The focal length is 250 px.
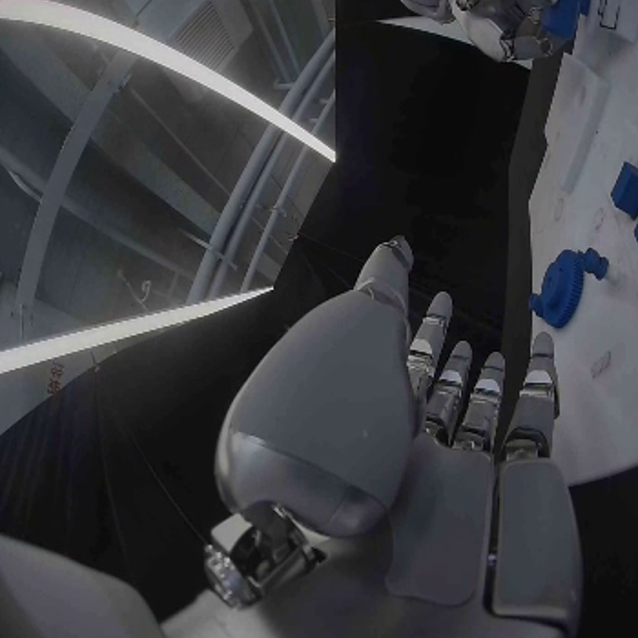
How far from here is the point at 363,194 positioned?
1623 mm

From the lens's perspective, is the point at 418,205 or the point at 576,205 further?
the point at 418,205

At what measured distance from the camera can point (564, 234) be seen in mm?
153

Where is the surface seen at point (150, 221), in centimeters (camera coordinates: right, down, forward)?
(-161.8, -66.8, 199.6)

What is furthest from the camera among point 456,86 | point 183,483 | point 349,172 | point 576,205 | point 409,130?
point 349,172

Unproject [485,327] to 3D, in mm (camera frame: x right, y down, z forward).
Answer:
(754, 49, 959)

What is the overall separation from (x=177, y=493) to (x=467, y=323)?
3.905 ft

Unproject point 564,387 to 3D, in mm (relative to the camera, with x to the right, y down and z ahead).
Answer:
(185, 51, 128)

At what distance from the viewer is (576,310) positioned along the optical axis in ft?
0.400

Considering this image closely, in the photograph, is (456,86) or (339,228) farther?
(339,228)

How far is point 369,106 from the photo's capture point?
1319 mm

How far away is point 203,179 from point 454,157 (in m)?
2.242

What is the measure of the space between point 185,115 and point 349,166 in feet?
5.294

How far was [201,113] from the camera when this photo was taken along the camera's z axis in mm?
1941

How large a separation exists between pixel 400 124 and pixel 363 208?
1.678 ft

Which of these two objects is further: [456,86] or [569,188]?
[456,86]

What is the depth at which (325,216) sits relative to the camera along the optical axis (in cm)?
170.3

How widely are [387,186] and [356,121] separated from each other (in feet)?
1.430

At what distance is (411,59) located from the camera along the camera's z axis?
944 millimetres

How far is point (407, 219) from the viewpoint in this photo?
54.62 inches

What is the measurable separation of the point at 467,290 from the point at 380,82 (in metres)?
1.101

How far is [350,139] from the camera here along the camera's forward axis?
1.598 meters

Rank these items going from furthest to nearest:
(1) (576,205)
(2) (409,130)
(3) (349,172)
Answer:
(3) (349,172)
(2) (409,130)
(1) (576,205)
